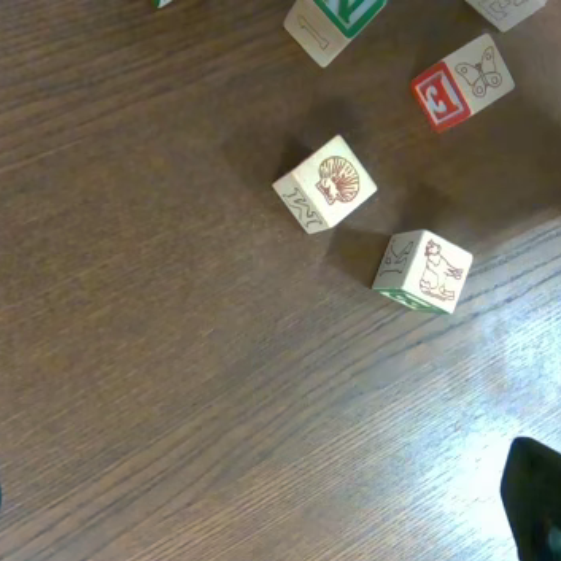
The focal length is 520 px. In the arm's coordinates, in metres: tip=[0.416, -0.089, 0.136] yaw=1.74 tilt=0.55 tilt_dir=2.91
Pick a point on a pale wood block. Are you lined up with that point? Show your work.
Pale wood block: at (423, 264)
Spot straight below the gripper: (178, 373)
Offset right in the picture ≈ 0.107 m
Offset up in the picture ≈ 0.052 m
Picture right, in the arm's axes = (cos(yaw), sin(yaw)) = (cos(1.74), sin(1.74)) = (-0.168, 0.986)
Picture up, in the arm's axes = (-sin(yaw), cos(yaw)) = (-0.986, -0.168)
Move = offset right × picture right + offset up × picture up = 0.107 × (-0.168, 0.986) + 0.052 × (-0.986, -0.168) = (-0.069, 0.097) m
New position = tip + move = (0.416, -0.089) + (-0.069, 0.097) = (0.347, 0.008) m
Distance to move = √((-0.069)² + 0.097²) = 0.119 m
Lined up (within 0.02 m)? 0.119 ≥ 0.02, so no
